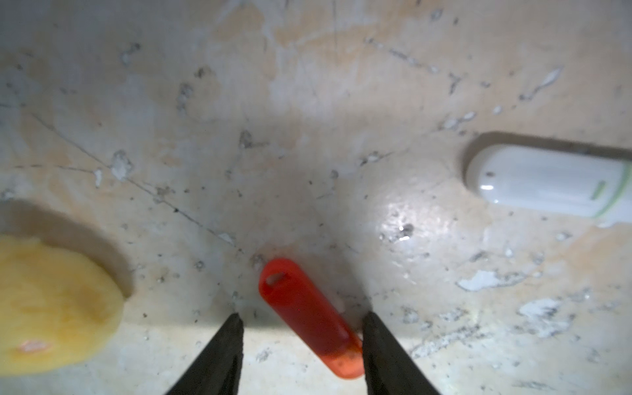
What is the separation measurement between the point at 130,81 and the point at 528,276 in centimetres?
15.0

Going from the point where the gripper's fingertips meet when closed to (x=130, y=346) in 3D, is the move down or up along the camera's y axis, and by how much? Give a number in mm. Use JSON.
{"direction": "down", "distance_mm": 19}

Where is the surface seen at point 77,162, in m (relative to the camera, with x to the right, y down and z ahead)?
(-0.082, -0.012, 0.078)

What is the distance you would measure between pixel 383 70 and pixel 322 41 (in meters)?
0.02

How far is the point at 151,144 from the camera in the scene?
7.4 centimetres

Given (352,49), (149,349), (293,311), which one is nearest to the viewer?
(352,49)

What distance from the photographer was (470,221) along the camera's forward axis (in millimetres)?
76

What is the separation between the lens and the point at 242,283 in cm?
9.2

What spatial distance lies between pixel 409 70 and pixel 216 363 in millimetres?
99

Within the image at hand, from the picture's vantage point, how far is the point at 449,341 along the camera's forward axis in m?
0.10

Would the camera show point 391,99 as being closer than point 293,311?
Yes

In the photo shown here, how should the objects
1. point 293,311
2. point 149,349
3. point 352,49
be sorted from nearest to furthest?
1. point 352,49
2. point 293,311
3. point 149,349

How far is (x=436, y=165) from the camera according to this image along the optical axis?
2.78 inches

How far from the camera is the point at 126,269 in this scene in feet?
0.30

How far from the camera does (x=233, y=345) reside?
0.269ft

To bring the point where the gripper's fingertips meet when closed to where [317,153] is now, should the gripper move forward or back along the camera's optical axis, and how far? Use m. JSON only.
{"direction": "back", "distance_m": 0.024}

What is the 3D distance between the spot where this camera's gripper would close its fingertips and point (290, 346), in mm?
19

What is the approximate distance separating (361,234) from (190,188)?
2.49 inches

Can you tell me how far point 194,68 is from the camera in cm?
6.6

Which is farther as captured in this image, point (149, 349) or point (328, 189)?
point (149, 349)

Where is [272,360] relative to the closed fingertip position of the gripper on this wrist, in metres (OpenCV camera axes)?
(-0.018, 0.023, 0.012)

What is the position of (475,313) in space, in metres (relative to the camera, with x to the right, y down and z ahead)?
(0.067, 0.044, 0.090)

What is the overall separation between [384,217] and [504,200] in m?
0.04

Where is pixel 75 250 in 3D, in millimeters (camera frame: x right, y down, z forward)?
(-97, 20, 91)

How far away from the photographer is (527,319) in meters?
0.09

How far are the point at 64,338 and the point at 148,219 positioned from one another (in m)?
0.04

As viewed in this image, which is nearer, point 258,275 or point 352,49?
point 352,49
